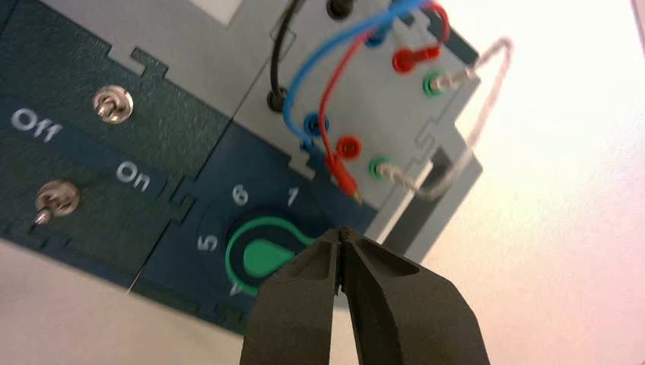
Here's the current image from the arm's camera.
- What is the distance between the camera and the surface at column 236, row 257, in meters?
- 0.159 m, roughly.
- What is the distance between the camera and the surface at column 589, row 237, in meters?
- 0.353 m, roughly.
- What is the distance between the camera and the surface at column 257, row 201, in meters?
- 0.175 m, roughly.
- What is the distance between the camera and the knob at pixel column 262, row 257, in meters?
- 0.161 m, roughly.
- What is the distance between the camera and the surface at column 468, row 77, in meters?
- 0.185 m, roughly.
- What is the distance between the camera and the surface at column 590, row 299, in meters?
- 0.376 m, roughly.
